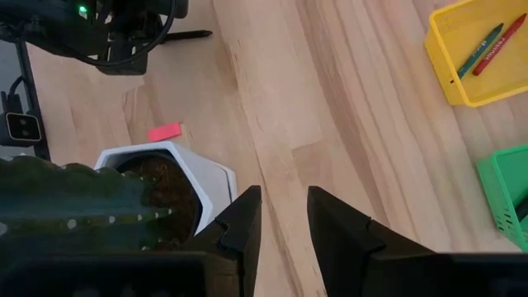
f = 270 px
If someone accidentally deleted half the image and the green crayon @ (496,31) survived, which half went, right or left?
left

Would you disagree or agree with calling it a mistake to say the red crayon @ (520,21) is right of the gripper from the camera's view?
disagree

